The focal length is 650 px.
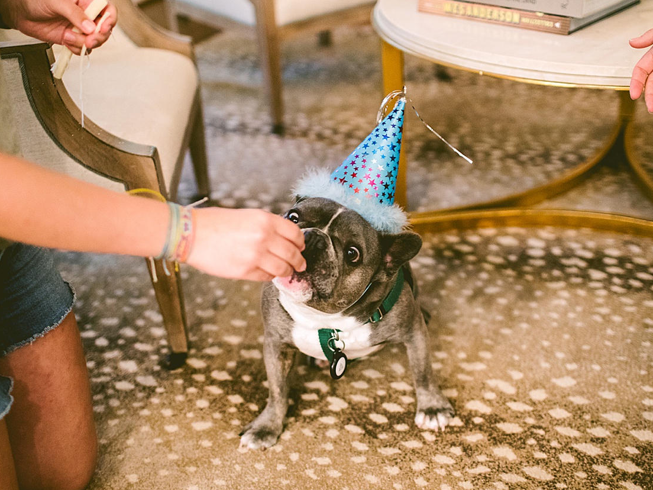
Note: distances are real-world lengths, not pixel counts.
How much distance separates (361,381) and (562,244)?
0.82 meters

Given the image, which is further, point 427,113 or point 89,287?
point 427,113

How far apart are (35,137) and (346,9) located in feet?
5.49

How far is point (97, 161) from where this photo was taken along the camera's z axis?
1.33m

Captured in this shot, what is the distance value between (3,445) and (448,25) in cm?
127

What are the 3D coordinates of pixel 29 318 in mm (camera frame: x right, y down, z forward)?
(-497, 123, 1104)

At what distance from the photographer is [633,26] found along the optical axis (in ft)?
4.80

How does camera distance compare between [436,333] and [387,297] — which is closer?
[387,297]

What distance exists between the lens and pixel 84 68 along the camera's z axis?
5.53 ft

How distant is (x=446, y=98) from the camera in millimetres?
2880

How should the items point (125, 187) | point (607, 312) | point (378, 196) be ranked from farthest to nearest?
point (607, 312) > point (125, 187) > point (378, 196)

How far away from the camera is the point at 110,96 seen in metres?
1.57

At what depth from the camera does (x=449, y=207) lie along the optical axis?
2.13 m

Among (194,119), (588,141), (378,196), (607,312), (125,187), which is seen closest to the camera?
(378,196)

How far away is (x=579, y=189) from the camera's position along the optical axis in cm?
218

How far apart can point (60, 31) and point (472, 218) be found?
1.28 meters

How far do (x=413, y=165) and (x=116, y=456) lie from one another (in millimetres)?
1464

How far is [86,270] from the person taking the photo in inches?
76.3

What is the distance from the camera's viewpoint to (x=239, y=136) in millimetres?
2681

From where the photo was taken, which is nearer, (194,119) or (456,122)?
(194,119)

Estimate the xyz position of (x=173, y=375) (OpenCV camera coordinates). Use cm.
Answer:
(-36, 31, 155)

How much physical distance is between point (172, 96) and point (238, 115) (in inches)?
47.5

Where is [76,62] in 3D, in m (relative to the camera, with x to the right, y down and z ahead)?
(-0.66, -0.48, 1.73)
